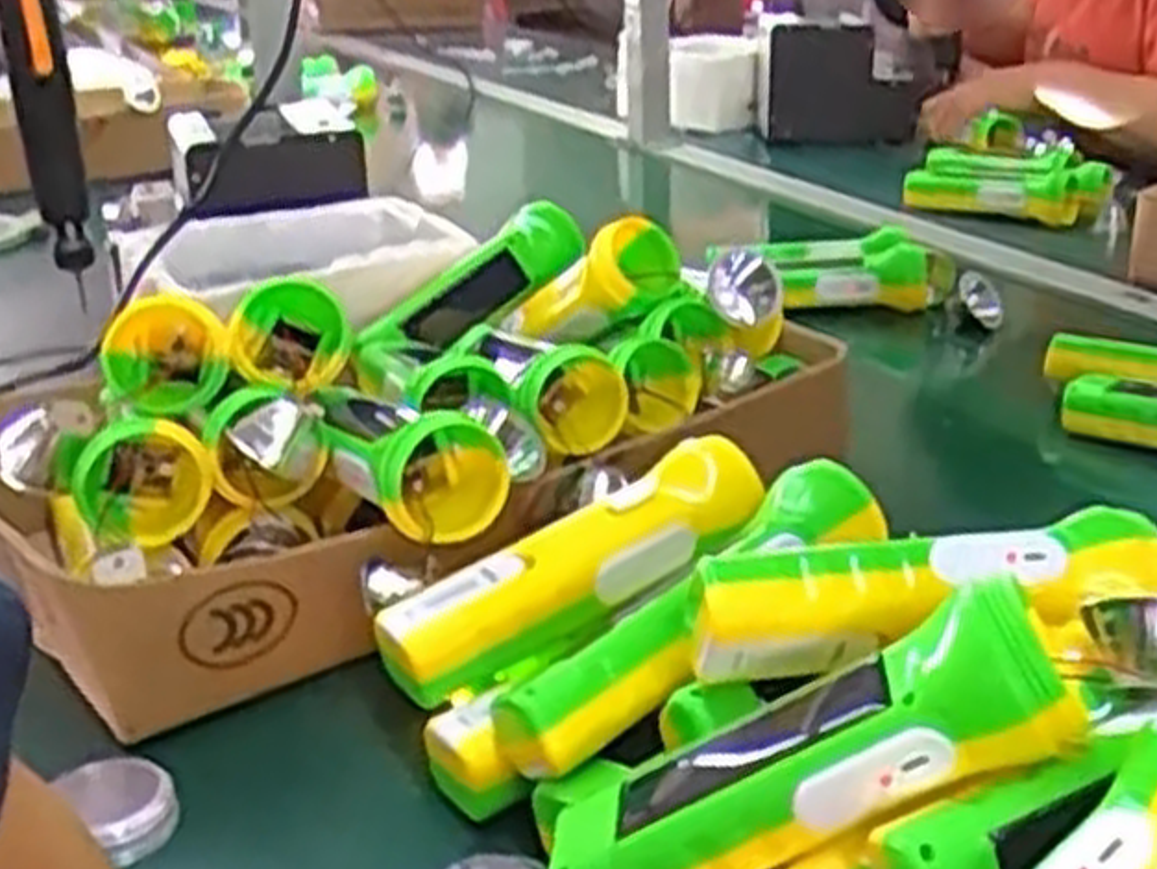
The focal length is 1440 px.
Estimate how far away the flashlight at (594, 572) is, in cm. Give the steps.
Edges: (388, 674), (755, 469)
Actual span ≈ 16.9 cm
Span in the image = √((755 - 388)² + (674 - 469)²) = 420 px
Depth = focal length · actual span / span in the image = 1440 · 16.9 / 420 = 57.9 cm
